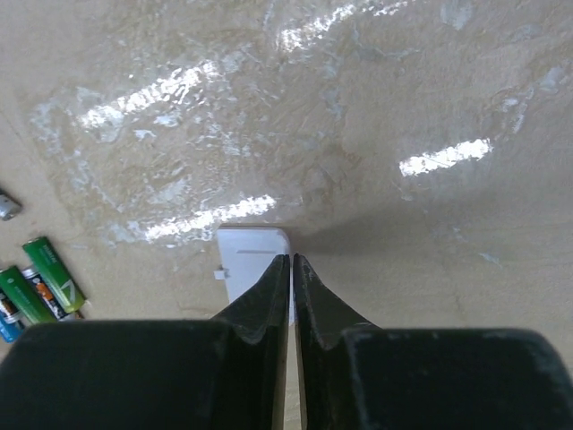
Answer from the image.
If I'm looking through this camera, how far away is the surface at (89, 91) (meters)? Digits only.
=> 0.145
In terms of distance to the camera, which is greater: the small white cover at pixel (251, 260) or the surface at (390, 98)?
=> small white cover at pixel (251, 260)
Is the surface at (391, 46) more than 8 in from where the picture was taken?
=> No
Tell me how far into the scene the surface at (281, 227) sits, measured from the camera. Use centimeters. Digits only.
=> 15.6
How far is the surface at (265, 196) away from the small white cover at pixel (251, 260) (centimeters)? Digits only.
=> 3.3
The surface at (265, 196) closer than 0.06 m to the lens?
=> No
